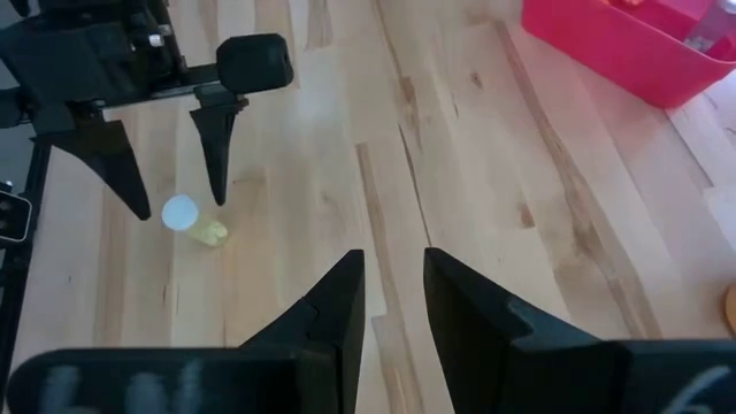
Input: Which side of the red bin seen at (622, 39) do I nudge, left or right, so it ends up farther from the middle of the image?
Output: left
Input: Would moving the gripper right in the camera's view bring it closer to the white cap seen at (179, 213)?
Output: no
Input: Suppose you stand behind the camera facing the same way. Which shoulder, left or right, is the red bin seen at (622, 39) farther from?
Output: left
